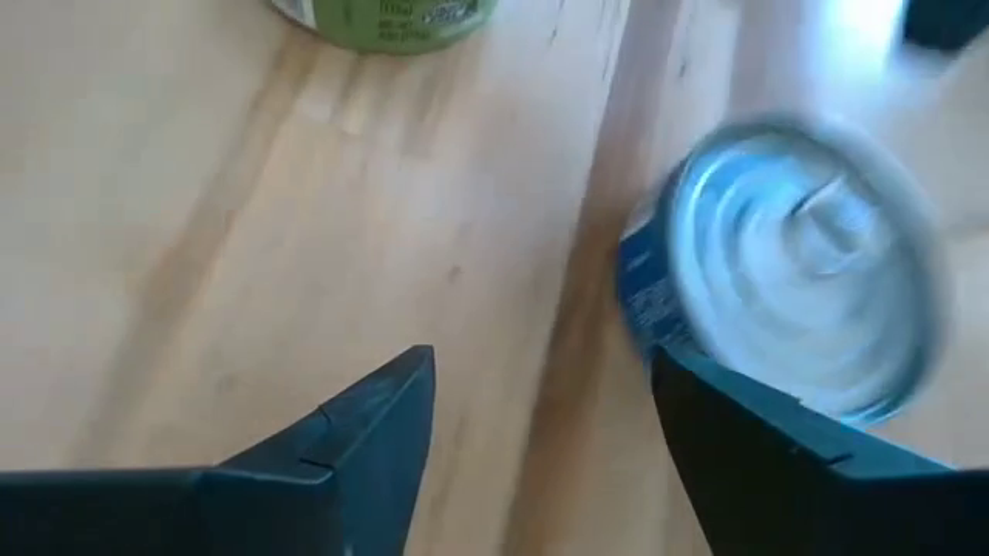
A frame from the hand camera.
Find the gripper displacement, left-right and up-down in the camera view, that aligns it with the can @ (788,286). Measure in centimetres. 6.2 cm to the right, 0.9 cm up.
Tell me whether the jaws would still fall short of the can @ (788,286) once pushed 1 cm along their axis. Yep.
